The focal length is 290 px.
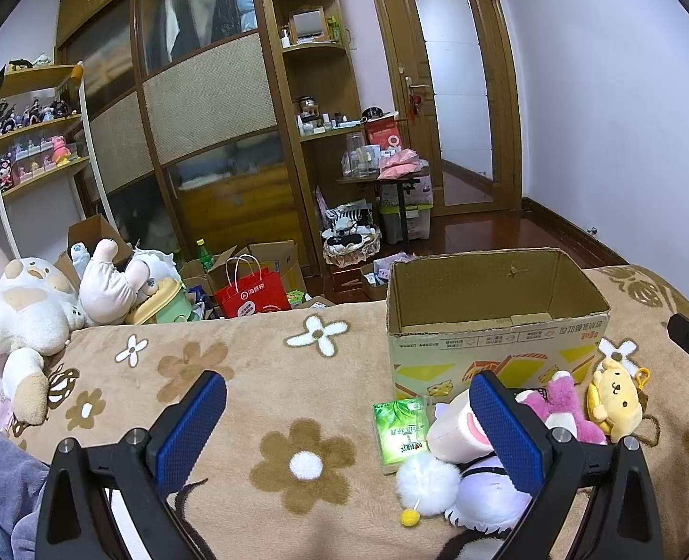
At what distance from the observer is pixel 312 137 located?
3.727 ft

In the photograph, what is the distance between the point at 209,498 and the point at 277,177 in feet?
4.311

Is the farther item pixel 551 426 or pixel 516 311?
pixel 516 311

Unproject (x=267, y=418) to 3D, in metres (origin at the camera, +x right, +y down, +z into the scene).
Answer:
(-0.095, 0.167, 0.317)

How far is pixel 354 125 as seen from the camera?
1219 mm

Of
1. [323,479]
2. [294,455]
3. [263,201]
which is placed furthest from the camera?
[263,201]

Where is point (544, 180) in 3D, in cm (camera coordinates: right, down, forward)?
(137.4, -69.7, 157.7)

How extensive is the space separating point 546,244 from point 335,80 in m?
1.504

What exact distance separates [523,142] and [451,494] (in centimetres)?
224.5

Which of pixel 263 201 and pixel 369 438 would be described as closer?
pixel 369 438

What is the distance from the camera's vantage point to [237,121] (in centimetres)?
109.5

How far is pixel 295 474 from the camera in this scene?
0.817ft

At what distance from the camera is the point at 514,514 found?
5.45 inches

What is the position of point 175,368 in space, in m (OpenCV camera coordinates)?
(-0.283, 0.145, 0.412)

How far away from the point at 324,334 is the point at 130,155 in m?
1.495

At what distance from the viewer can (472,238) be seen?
1622 millimetres

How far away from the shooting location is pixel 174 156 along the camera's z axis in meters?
1.146

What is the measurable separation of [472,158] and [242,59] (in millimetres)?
1584

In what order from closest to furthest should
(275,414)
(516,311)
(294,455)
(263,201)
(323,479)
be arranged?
(323,479), (294,455), (275,414), (516,311), (263,201)

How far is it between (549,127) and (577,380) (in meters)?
1.870

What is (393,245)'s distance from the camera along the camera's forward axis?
1608mm

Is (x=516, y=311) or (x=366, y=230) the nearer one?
(x=516, y=311)

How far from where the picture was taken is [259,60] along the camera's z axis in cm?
95.6
